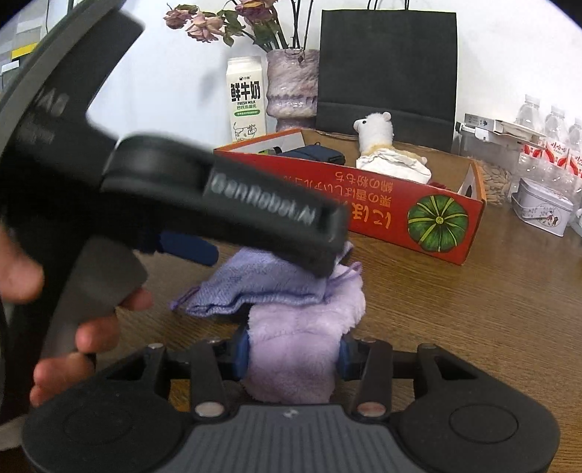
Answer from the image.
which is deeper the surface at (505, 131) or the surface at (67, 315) The surface at (505, 131)
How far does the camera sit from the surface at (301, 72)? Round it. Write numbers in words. Forty-six centimetres
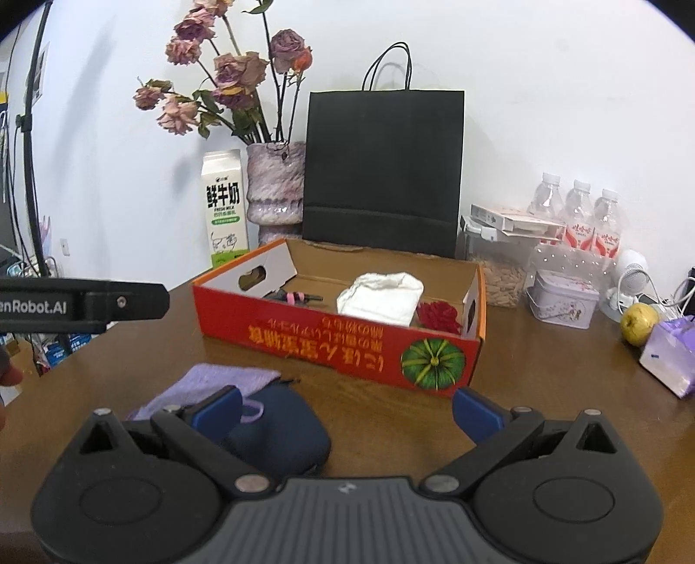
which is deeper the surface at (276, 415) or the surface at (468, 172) The surface at (468, 172)
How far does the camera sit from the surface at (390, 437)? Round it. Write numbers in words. Twenty-five centimetres
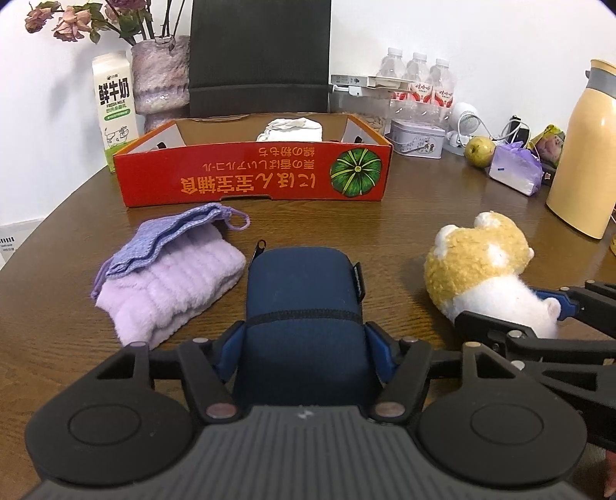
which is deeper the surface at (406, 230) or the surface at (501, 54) The surface at (501, 54)
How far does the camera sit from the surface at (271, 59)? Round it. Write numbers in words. Forty-two centimetres
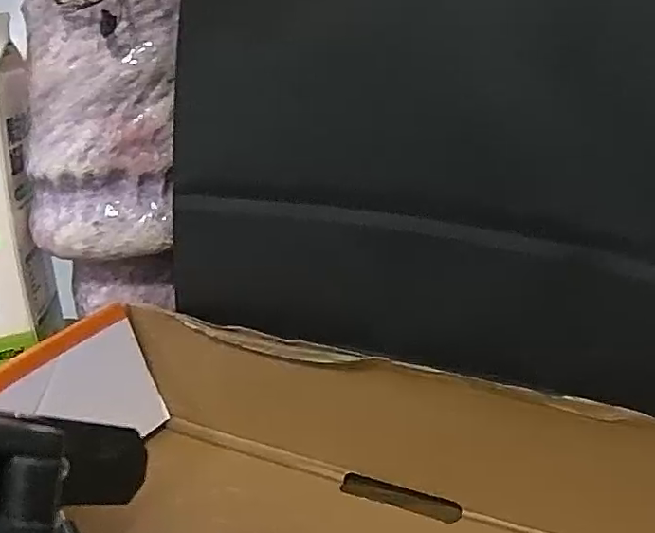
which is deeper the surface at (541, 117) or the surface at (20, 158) The surface at (20, 158)
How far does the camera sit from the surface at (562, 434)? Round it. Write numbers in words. Twenty-six centimetres
